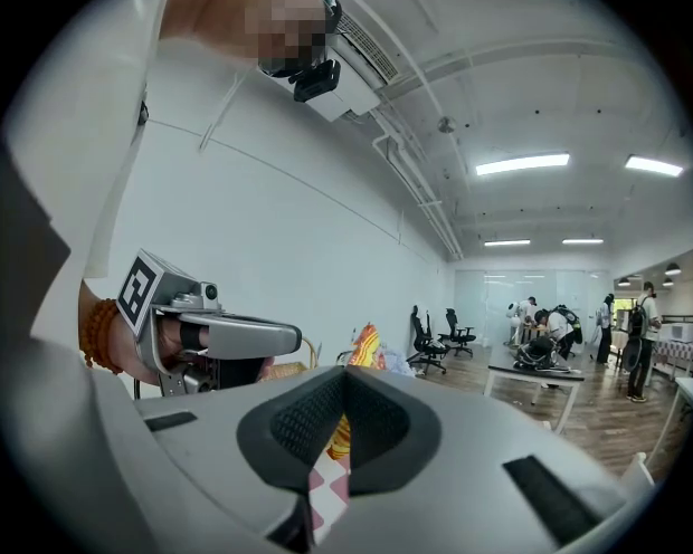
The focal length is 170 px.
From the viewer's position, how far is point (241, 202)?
3.178 ft

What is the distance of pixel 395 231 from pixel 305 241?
1.51m

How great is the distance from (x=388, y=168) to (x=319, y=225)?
1726 millimetres

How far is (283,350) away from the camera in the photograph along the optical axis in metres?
0.13

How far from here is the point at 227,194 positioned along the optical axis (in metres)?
0.89

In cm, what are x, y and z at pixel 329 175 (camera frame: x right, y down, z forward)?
(-16.8, -98.6, 149.1)

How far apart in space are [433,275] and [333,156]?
10.258ft

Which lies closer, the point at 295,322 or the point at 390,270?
the point at 295,322

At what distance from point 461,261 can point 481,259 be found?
0.58 m

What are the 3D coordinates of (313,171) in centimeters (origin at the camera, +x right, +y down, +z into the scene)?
(-29.7, -95.7, 136.3)

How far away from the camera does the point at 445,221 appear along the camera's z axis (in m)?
2.62

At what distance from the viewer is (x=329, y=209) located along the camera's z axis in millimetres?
1496

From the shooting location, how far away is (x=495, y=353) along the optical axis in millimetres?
1211

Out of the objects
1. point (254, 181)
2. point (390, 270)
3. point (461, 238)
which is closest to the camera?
point (254, 181)

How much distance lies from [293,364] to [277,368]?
0.06 m

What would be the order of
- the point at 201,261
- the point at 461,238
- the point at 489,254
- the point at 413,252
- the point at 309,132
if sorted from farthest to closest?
the point at 461,238 > the point at 489,254 > the point at 413,252 > the point at 309,132 > the point at 201,261

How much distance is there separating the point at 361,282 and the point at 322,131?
1.67 meters

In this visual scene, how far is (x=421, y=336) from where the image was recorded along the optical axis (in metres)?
2.58

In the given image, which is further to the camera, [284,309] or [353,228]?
[353,228]

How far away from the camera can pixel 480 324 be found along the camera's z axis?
12.235ft

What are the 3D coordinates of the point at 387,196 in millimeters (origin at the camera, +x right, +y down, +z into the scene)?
(578, -1154, 2221)

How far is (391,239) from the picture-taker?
7.465ft

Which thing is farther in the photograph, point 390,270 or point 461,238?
point 461,238
